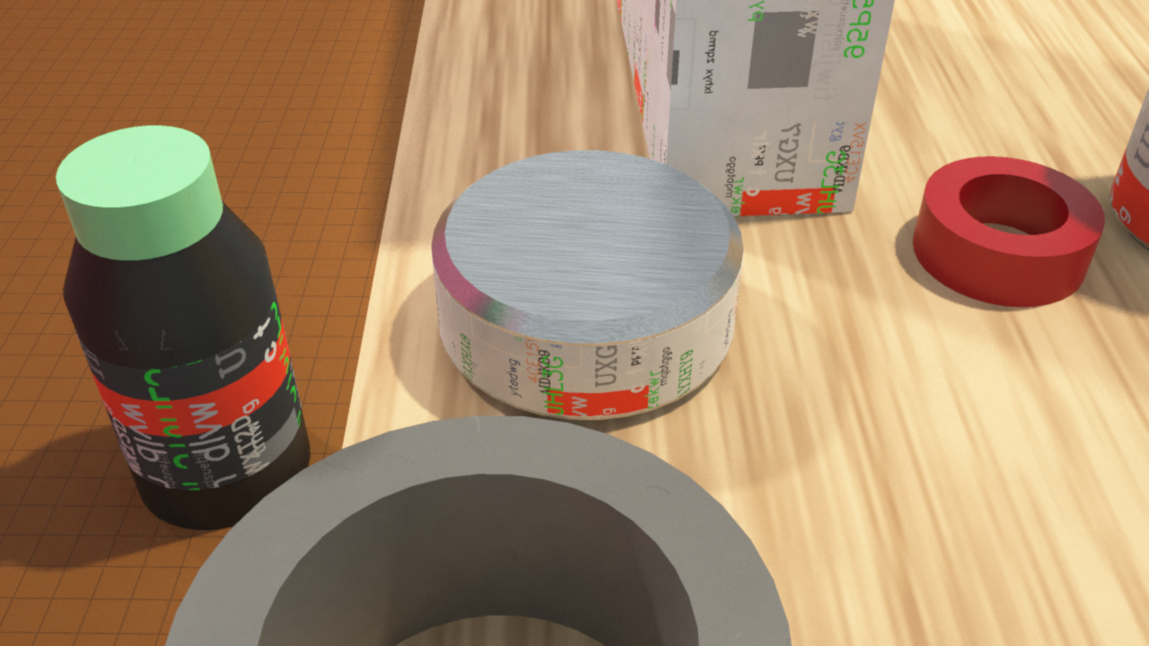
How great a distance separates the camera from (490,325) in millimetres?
284

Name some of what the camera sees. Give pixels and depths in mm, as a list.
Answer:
- bottle [179, 327]: 233 mm

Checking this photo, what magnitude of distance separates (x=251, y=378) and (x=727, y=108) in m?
0.167

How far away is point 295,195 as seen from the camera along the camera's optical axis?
0.380m

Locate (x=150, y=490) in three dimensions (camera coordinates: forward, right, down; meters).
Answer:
(0.269, -0.101, 0.040)

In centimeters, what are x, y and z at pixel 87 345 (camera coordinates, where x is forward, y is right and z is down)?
(24.1, -10.4, 0.5)

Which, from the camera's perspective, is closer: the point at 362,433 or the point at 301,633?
the point at 301,633

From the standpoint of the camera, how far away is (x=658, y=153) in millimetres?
371

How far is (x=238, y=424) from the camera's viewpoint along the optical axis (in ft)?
0.840

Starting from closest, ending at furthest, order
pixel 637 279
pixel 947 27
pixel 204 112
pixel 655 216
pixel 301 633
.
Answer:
pixel 301 633 → pixel 637 279 → pixel 655 216 → pixel 204 112 → pixel 947 27

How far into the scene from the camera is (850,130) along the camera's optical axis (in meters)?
0.350

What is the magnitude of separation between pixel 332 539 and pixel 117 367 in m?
0.065

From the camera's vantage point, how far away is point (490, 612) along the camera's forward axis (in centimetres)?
25.4

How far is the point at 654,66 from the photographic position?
0.371 meters

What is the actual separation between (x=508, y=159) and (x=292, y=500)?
20.2 centimetres

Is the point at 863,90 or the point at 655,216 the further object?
the point at 863,90

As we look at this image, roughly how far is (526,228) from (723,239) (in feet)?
0.174

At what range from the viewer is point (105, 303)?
23.1 cm
